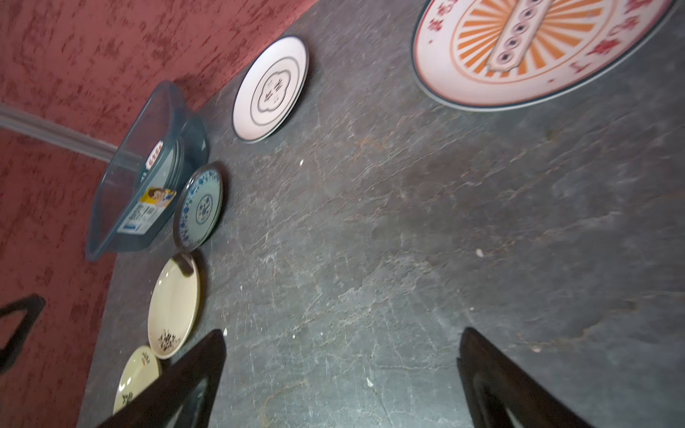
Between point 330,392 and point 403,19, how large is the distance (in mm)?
396

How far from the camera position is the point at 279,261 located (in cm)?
30.6

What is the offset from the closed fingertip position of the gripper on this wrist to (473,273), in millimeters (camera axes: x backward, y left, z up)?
(-93, -106, 3)

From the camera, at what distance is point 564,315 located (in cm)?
15.4

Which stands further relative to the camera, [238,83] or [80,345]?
[80,345]

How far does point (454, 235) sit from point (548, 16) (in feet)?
0.608

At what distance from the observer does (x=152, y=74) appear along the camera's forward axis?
20.98 inches

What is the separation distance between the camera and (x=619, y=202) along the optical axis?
15.3 centimetres

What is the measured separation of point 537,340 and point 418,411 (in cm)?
9.9

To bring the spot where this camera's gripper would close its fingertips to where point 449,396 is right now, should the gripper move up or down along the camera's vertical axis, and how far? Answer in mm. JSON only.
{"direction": "down", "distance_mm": 79}

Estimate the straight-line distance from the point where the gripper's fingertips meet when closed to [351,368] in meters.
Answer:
0.155

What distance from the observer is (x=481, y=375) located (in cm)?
7.5

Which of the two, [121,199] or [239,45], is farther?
[121,199]

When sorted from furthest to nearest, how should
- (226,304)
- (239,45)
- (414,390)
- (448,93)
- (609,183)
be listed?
1. (239,45)
2. (226,304)
3. (448,93)
4. (414,390)
5. (609,183)

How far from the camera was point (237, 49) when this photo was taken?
0.506 metres

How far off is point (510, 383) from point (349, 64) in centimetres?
34.9

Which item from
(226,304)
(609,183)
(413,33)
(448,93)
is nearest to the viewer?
(609,183)

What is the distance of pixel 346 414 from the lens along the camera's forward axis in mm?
213

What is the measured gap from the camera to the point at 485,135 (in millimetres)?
208

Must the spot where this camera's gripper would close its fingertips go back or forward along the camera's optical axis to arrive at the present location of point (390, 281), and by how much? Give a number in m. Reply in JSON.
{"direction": "forward", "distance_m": 0.127}

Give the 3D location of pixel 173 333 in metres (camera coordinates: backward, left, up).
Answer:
(-0.391, 0.269, -0.192)

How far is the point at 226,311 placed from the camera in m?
0.338

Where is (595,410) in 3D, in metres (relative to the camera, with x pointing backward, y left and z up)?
(-0.137, -0.147, -0.109)

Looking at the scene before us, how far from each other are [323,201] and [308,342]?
14.5 centimetres

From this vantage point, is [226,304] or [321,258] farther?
[226,304]

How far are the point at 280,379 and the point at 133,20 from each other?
2.006 feet

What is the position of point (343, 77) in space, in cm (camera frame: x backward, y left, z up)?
(-32.7, -0.7, 16.6)
